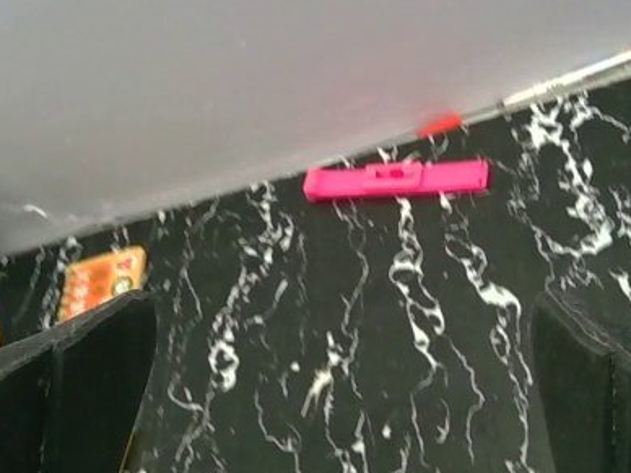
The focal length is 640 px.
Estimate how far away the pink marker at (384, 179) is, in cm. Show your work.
Real span ≈ 16.1 cm
Edges: (302, 184), (488, 174)
Span in pixels = √((488 - 302)² + (184 - 174)²) = 186 px
Distance from the camera = focal length × real span / span in pixels = 640 × 16.1 / 186 = 55.4 cm
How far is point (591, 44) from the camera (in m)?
0.54
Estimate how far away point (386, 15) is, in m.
0.50
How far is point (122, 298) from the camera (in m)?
0.13
